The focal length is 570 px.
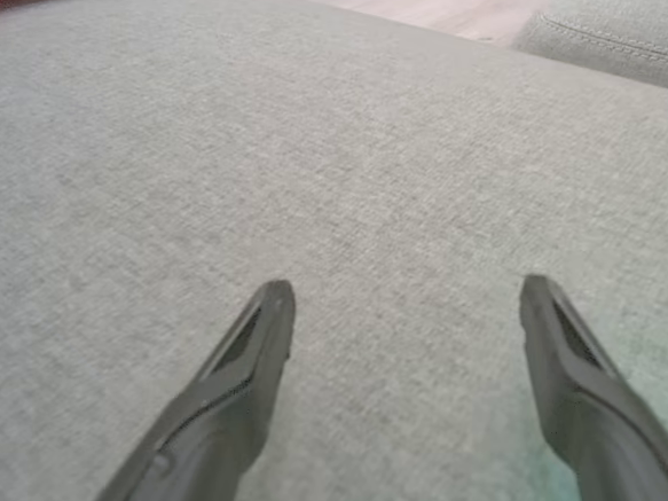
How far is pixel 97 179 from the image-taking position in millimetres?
173

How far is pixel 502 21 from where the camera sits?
140.2 centimetres

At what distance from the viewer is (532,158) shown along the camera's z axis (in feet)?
0.553

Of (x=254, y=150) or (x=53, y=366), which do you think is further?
(x=254, y=150)

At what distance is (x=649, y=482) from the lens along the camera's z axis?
6.4 centimetres

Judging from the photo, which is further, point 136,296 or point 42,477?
point 136,296

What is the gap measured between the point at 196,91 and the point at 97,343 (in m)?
0.125

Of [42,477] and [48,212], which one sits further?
[48,212]

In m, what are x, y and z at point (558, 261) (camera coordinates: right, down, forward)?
(0.053, 0.003, 0.129)

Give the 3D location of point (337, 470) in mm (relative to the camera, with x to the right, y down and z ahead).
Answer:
(1, 37, 95)

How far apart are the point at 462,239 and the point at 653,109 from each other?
0.121 metres

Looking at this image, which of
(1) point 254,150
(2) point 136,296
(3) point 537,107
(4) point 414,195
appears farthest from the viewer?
(3) point 537,107

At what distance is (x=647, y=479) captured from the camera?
64mm

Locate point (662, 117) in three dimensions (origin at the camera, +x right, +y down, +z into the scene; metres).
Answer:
(0.122, -0.050, 0.197)

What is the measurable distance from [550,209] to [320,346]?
7.5cm

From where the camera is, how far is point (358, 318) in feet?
0.397

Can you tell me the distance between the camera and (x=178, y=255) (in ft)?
0.468

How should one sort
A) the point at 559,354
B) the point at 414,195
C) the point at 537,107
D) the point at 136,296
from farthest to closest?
1. the point at 537,107
2. the point at 414,195
3. the point at 136,296
4. the point at 559,354

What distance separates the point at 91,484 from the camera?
0.099 meters

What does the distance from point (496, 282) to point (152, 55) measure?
0.638 feet

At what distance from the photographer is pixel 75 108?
21.3 cm

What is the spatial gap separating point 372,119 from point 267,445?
12.4 centimetres

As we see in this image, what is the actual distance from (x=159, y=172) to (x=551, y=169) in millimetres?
117
